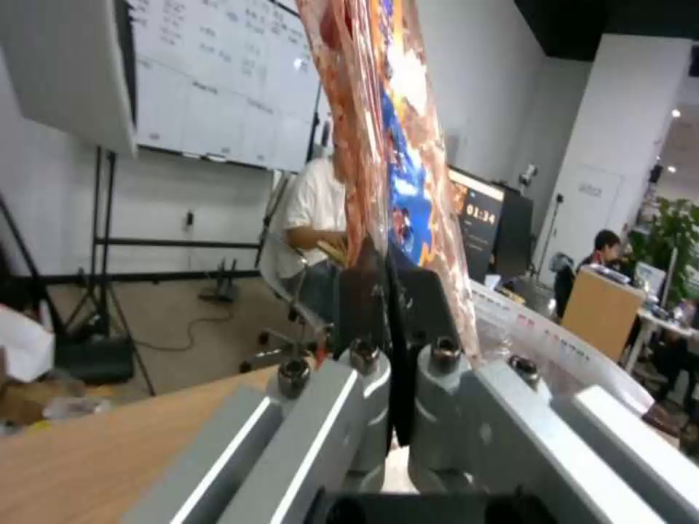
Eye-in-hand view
Tell me the distance between the camera and pixel x=249, y=117.
Approximately 299 cm

how far away is pixel x=193, y=376 from the camera in this shot
Approximately 216 cm

Range to the snack package located at x=385, y=137?
Approximately 15 cm

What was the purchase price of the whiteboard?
The photo does not reveal what the whiteboard cost.

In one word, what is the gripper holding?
Package

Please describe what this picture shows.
A robotic gripper holds up a shiny plastic package with reddish contents in an office-like room with a whiteboard, monitors, and people seated in the background.

Estimate, in the real 3D scene, the distance from pixel x=76, y=240 to the snack package located at x=385, y=137.
Approximately 298 cm

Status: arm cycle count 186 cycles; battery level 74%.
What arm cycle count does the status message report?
186 cycles

